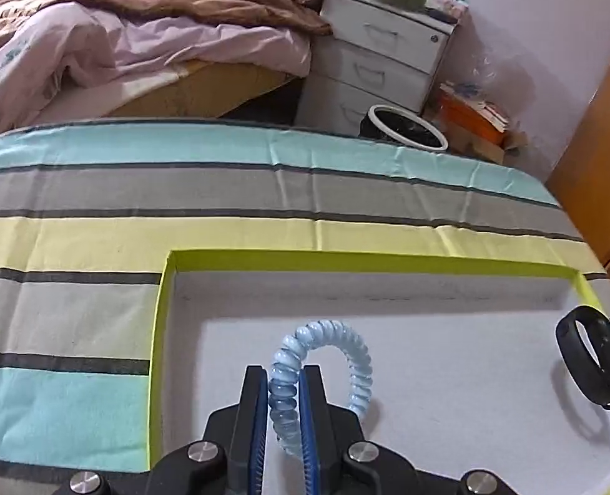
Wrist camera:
Please estimate how far the spot at (x=365, y=470) lies from the spot at (x=226, y=221). In centimetres, please.
I get 18.3 cm.

What's the depth of the spot at (x=226, y=221) in this frame in centimetres?
Roughly 23.1 cm from the viewpoint.

distance camera the spot at (x=365, y=470)
In centimetres, please.
The depth is 6.9 cm.

The spot at (x=419, y=312) or the spot at (x=175, y=368), which one's closer?
The spot at (x=175, y=368) is nearer the lens.

Tell me how far into the scene the spot at (x=300, y=57) sits, measured from the camera. In centimetres, please.
Its depth is about 100.2 cm.

If you measured from the camera, how much farther would the spot at (x=118, y=67) be than the spot at (x=152, y=391) in centimetres?
About 48.1 cm.

How far do you reckon the spot at (x=118, y=67) is from the spot at (x=175, y=368) in centimetres?
~66.0 cm

